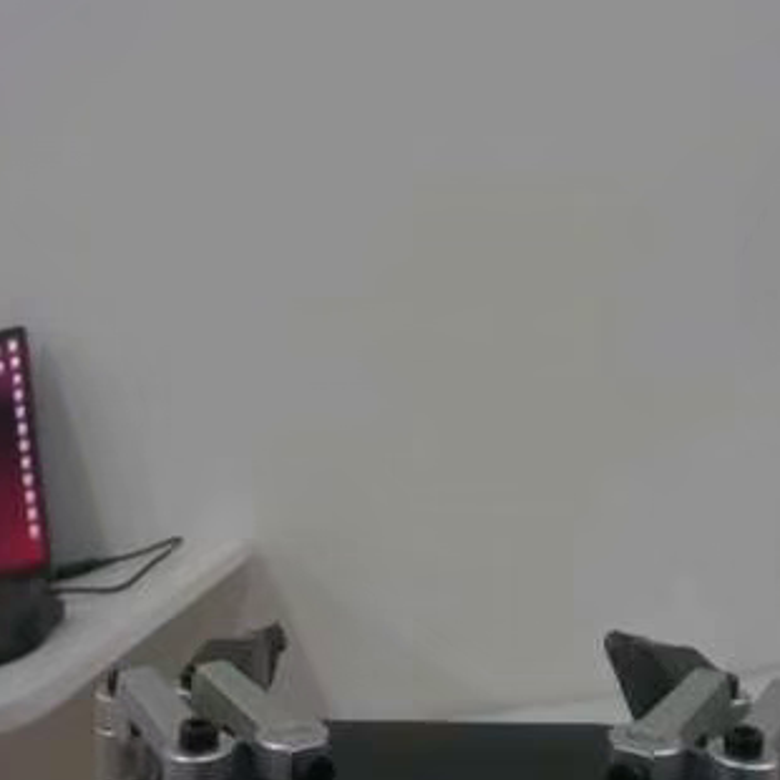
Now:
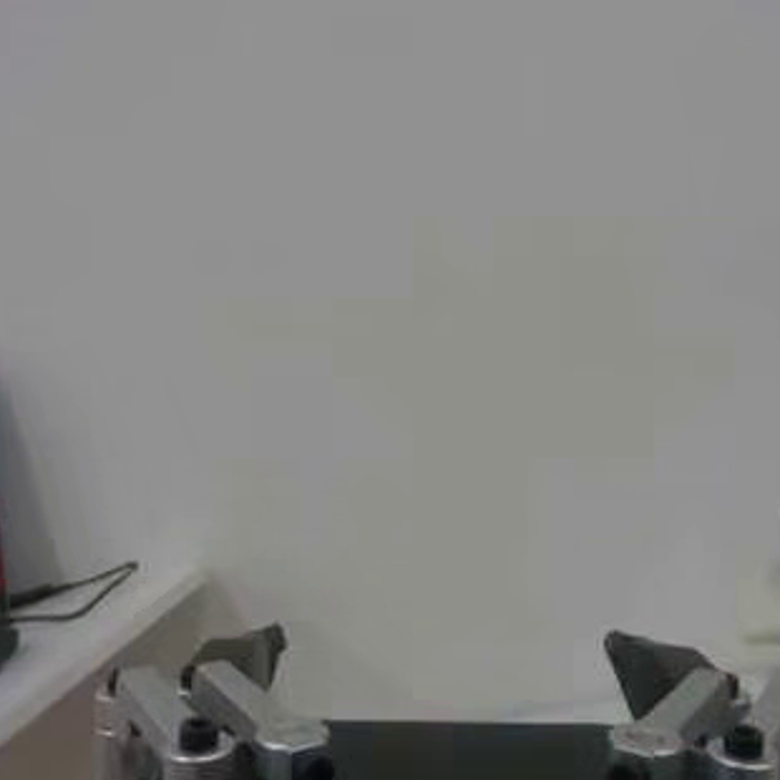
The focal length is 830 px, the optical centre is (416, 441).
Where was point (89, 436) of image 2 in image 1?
[136, 410]
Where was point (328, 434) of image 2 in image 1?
[375, 412]
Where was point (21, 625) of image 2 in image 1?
[67, 596]
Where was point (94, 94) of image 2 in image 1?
[146, 66]
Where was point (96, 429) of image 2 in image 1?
[143, 403]
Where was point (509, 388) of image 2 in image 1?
[561, 369]
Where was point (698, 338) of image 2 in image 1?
[759, 320]
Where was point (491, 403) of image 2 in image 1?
[542, 384]
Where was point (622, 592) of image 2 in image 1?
[673, 581]
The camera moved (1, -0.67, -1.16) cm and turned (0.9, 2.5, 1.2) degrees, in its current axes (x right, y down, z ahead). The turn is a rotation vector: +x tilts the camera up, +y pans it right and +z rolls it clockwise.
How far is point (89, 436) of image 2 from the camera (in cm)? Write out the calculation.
Match in image 1: (136, 410)
Lens distortion: small
With the camera's turn undone = (136, 410) rotated by (-0.9, -2.5, -1.2) degrees = (95, 429)
Disparity in y = 429 - 436 = -7 px, too small to triangulate
Depth ~ 80.3 cm
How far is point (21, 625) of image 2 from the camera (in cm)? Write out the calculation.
Match in image 1: (67, 596)
Lens distortion: small
With the camera's turn undone = (67, 596) rotated by (-0.9, -2.5, -1.2) degrees = (26, 621)
Disparity in x = 26 - 21 = 5 px, too small to triangulate
Depth ~ 70.5 cm
